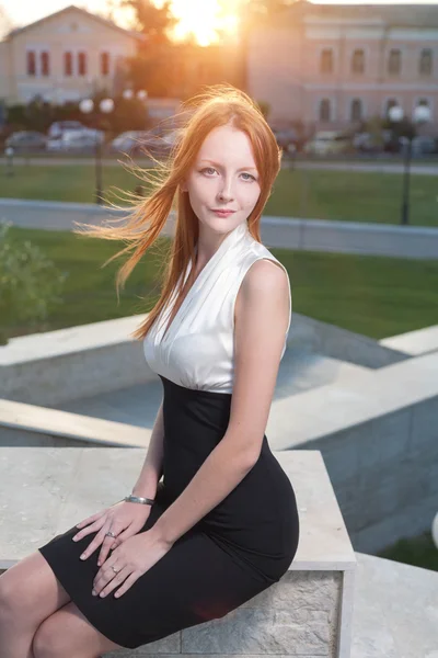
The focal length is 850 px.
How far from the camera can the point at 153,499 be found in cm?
243

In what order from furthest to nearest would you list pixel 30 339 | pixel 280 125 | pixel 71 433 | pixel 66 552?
pixel 280 125 → pixel 30 339 → pixel 71 433 → pixel 66 552

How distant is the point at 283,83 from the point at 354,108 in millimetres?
5291

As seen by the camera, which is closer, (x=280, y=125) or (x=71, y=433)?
(x=71, y=433)

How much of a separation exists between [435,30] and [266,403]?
2302 inches

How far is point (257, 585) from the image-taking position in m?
2.18

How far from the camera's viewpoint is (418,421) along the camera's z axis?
4.59m

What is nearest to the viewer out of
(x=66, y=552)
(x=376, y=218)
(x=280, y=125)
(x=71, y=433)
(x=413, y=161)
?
(x=66, y=552)

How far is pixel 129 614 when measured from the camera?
2.06 m

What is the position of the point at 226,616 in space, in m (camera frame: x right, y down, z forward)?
(0.02, 0.81, 2.39)

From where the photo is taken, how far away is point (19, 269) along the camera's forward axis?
8.17 m

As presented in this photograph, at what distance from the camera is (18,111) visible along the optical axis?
4775cm

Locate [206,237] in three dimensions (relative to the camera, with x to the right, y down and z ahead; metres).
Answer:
(-0.04, -0.26, 2.39)

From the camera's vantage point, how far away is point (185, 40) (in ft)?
200

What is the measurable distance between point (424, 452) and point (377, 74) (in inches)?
2149

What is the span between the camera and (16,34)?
57531mm

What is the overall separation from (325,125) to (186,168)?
55546mm

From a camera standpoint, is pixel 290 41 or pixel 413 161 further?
pixel 290 41

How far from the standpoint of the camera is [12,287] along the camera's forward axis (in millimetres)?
8023

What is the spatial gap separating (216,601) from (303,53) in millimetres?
56430

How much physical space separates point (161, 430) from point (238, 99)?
97cm

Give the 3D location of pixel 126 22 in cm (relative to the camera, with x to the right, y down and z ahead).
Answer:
(-693, -2292, 6338)

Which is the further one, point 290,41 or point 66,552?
point 290,41
